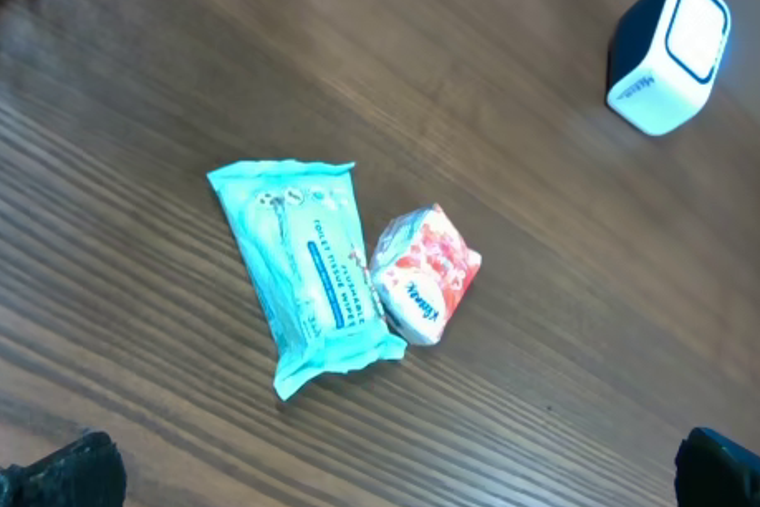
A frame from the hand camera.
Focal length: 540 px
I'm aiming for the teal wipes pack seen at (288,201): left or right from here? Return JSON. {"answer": "left"}
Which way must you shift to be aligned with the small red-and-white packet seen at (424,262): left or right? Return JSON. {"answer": "right"}
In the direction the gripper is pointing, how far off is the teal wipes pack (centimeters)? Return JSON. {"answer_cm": 20.1}
